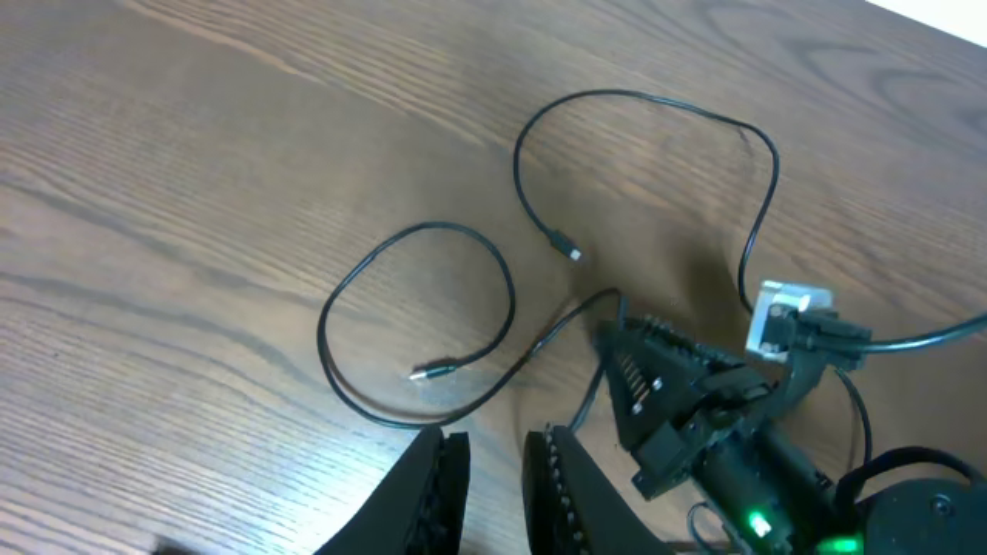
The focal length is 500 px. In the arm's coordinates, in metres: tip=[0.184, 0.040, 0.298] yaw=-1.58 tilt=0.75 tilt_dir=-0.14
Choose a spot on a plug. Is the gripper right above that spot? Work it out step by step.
Plug: at (434, 370)
Spot straight below the gripper: (444, 431)
Gap right in the image: about -0.010 m
Gap up in the image: about 0.046 m
Image right, in the arm's axes = (cos(yaw), sin(yaw)) = (cos(-1.58), sin(-1.58)) = (-0.009, -1.000)
Image up, in the arm's axes = (-sin(yaw), cos(yaw)) = (1.000, -0.009)
Move = gap right * image right + gap up * image up = -0.010 * (-0.009, -1.000) + 0.046 * (1.000, -0.009) = (0.046, 0.010) m
Target = tip + move = (0.184, 0.040) + (0.046, 0.010) = (0.230, 0.050) m
Distance to move = sqrt(0.046^2 + 0.010^2) = 0.047 m
Lined up (within 0.02 m)? 0.047 >= 0.02, so no
